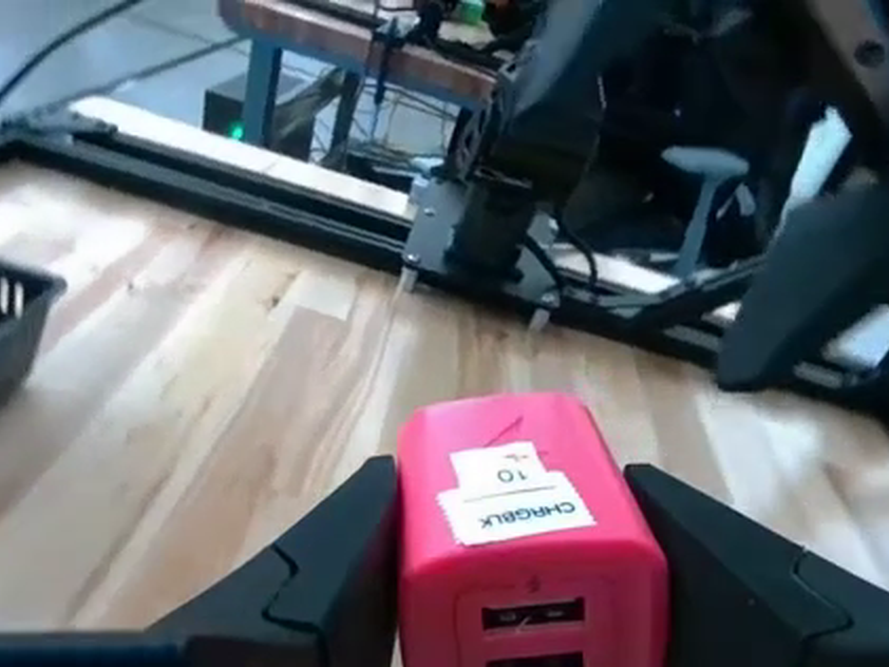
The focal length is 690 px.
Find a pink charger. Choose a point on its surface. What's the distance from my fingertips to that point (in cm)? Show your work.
Where the fingertips would meet: pixel (515, 505), depth ~ 11.0 cm
Pink charger: pixel (535, 568), depth ~ 7.8 cm
Ahead = object depth - fingertip depth = 7.8 - 11.0 = -3.2 cm
Right of the fingertips ~ -0.1 cm
Down from the fingertips ~ 0.2 cm
Total distance = sqrt(ahead**2 + right**2 + down**2) = sqrt((-3.2)**2 + (-0.1)**2 + 0.2**2) = 3.2 cm
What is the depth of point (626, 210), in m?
1.72
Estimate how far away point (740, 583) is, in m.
0.07
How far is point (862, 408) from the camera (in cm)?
57.0
